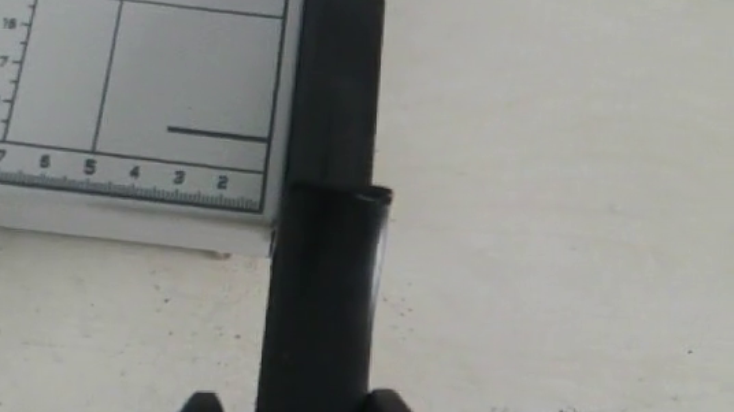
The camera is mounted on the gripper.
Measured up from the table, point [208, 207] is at 0.038m.
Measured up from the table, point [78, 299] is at 0.000m.
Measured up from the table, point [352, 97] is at 0.059m.
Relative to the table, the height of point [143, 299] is 0.000m.
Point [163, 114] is 0.037m above the table.
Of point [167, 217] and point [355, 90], point [167, 217] is lower.
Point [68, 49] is 0.037m above the table.
